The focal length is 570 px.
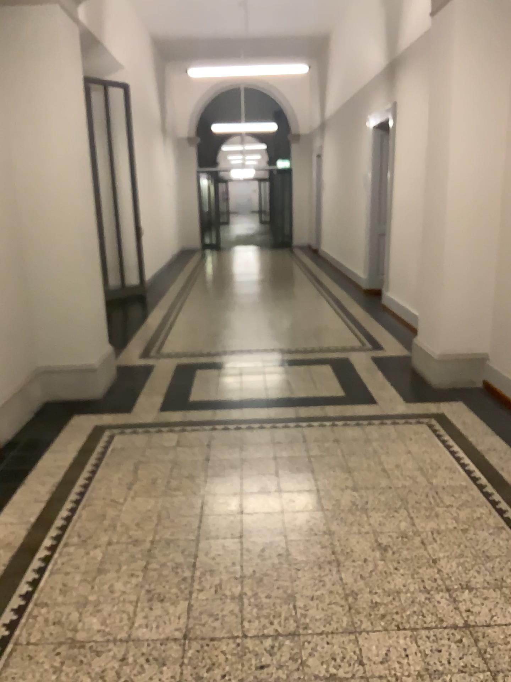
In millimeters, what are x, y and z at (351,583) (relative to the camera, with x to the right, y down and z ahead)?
(385, 993, 2285)

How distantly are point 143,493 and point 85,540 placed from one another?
47 centimetres

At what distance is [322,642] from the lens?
2.00 metres

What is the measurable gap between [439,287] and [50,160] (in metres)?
3.05

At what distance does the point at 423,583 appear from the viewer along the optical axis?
227cm

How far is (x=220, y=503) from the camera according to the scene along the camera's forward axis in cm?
291

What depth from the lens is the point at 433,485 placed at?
302 centimetres

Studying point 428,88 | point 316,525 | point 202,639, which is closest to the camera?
point 202,639

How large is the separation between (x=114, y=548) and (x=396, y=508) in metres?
1.34

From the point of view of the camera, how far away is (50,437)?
148 inches

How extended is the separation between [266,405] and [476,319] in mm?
1726

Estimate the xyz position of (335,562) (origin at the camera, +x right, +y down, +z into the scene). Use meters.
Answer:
(0.34, 0.96, 2.42)

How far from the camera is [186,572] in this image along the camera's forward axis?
2.37 m

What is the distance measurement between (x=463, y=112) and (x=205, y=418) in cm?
285

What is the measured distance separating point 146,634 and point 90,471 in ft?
4.52

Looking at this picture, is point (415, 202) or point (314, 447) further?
point (415, 202)

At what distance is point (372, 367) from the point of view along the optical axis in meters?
4.95

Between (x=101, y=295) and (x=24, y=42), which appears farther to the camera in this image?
(x=101, y=295)

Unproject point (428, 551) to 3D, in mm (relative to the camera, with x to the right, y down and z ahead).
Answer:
(748, 935, 2469)

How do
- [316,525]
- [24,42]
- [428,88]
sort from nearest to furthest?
[316,525] < [24,42] < [428,88]

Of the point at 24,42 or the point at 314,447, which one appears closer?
the point at 314,447

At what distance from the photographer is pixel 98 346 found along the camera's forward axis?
183 inches

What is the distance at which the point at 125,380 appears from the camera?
191 inches
